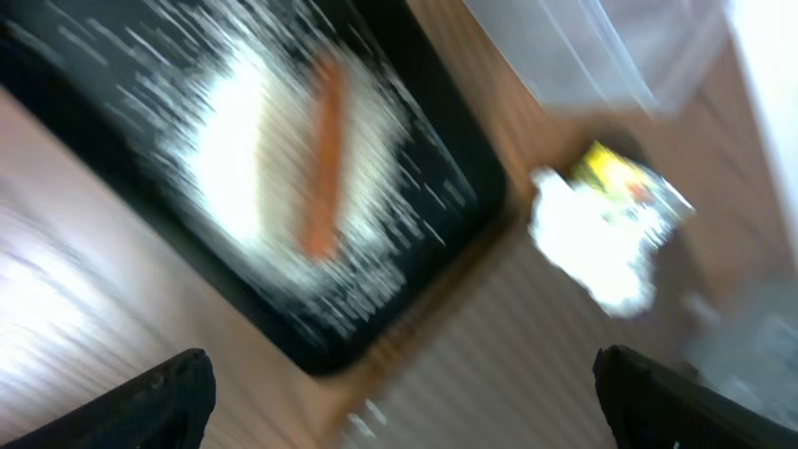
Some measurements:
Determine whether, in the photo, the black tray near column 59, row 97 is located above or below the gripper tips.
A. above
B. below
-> A. above
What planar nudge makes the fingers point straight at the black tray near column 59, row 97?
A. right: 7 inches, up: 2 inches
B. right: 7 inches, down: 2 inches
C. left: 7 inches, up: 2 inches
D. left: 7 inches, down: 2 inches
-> C. left: 7 inches, up: 2 inches
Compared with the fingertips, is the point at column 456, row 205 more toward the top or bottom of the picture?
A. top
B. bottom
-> A. top
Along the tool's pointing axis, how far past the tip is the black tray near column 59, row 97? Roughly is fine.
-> 5 inches.
